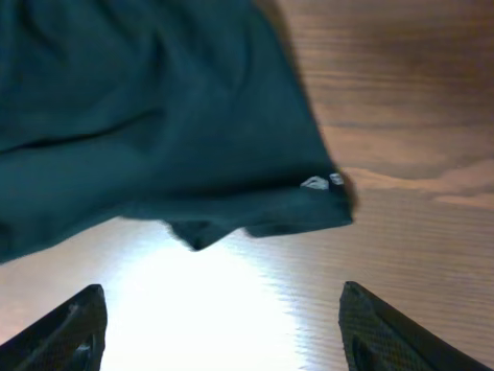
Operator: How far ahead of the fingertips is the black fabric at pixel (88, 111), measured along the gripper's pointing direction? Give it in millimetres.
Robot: 214
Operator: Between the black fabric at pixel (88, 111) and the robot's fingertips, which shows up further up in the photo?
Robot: the black fabric at pixel (88, 111)
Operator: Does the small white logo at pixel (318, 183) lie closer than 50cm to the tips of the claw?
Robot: yes
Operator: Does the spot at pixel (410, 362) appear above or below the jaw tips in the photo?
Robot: below
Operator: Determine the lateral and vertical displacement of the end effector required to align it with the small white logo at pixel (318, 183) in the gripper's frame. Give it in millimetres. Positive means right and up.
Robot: 73, -34
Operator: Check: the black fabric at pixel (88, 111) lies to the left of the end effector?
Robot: yes
